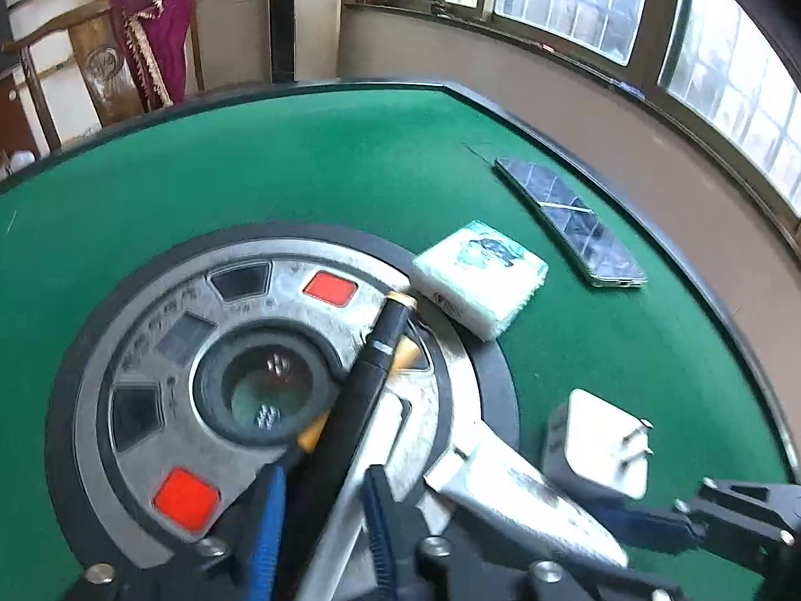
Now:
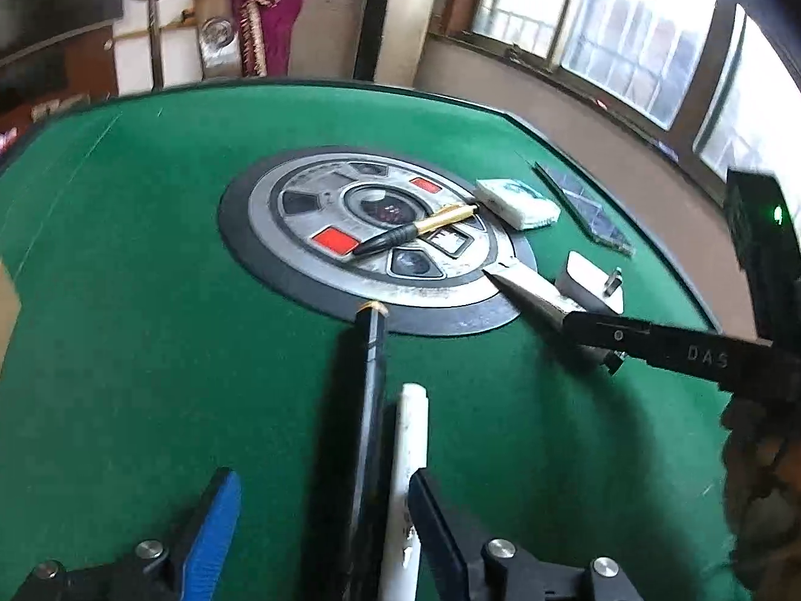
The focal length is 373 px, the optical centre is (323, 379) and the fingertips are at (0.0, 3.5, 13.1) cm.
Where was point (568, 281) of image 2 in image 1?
[566, 471]
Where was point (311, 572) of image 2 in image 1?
out of view
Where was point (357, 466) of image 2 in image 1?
out of view
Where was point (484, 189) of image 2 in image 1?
[427, 277]
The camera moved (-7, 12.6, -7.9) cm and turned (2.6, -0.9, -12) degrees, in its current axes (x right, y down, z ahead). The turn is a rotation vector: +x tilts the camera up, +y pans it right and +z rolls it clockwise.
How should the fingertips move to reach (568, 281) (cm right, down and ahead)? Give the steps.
Same point in image 1: (566, 471)
Lens distortion: too large to triangulate
Estimated depth ≈ 19.7 cm
Right of the camera ≈ 15.9 cm
Down from the camera ≈ -6.4 cm
Offset = (right, down, depth) − fingertips = (15.9, -6.4, 19.7) − (0.0, 3.5, 13.1) = (15.9, -9.9, 6.6) cm
Between the fingers? no
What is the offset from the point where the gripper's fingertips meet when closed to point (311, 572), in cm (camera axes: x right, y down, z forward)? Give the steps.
Same point in image 1: out of view, so can't triangulate
Estimated depth ≈ 11.8 cm
Right of the camera ≈ -0.4 cm
Down from the camera ≈ 6.8 cm
Offset = (right, down, depth) − fingertips = (-0.4, 6.8, 11.8) − (0.0, 3.5, 13.1) = (-0.4, 3.3, -1.3) cm
Between the fingers? no
